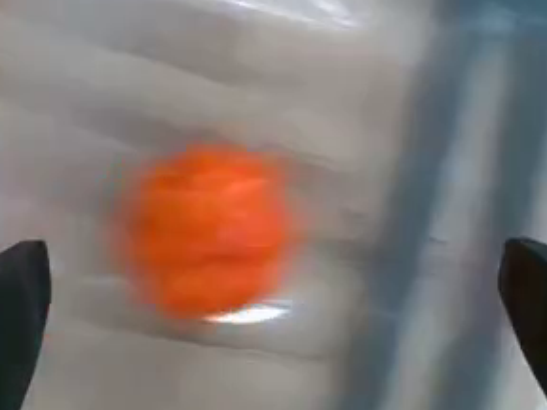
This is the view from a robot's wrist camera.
> Kindly provide the distance between point (173, 46) and point (544, 350).
[1] 11.4cm
[2] 26.7cm
[3] 17.4cm
[4] 7.4cm
[2]
> Looking at this photo, what's the depth of point (114, 262)?
[1] 14.8cm
[2] 31.7cm
[3] 6.9cm
[4] 68.1cm
[2]
> I'd like the distance from the camera to point (287, 130).
[1] 90.0cm
[2] 55.0cm
[3] 147.3cm
[4] 33.6cm
[4]
